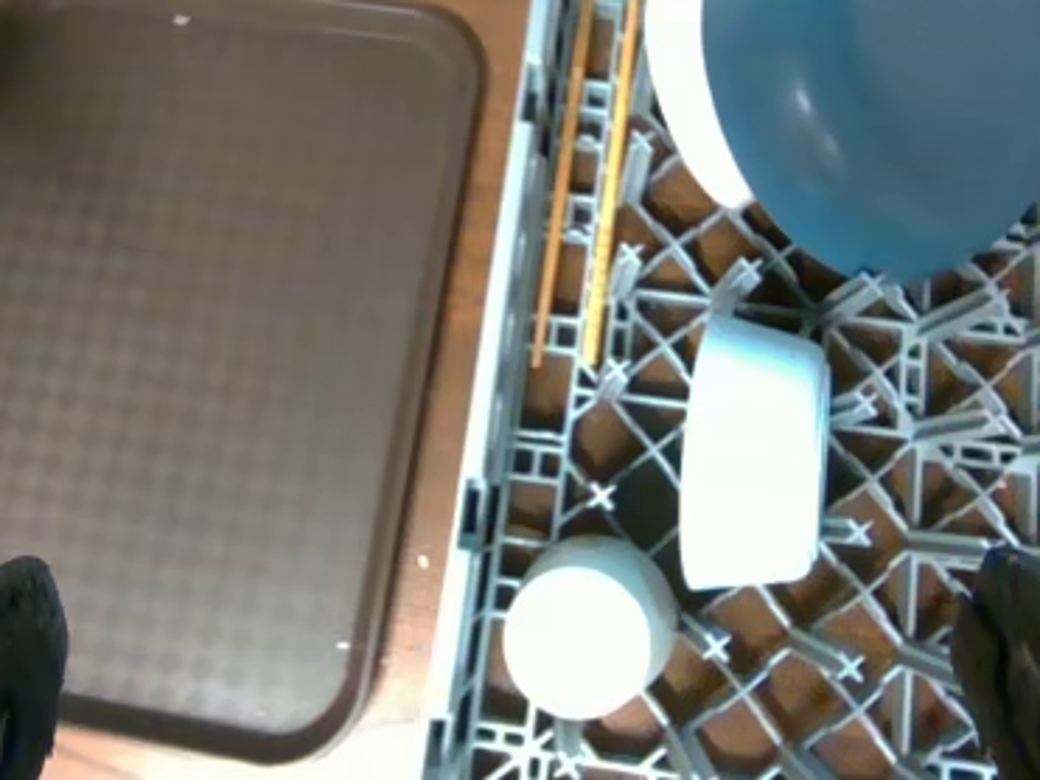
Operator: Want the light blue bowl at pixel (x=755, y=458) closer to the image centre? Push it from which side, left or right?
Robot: Right.
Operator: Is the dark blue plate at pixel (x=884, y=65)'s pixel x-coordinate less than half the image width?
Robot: No.
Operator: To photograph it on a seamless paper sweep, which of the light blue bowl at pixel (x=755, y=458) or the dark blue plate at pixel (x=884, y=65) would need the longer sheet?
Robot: The dark blue plate.
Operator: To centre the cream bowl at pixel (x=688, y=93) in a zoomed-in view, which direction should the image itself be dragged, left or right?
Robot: Left.
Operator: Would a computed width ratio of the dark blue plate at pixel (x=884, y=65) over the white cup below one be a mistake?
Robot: Yes.
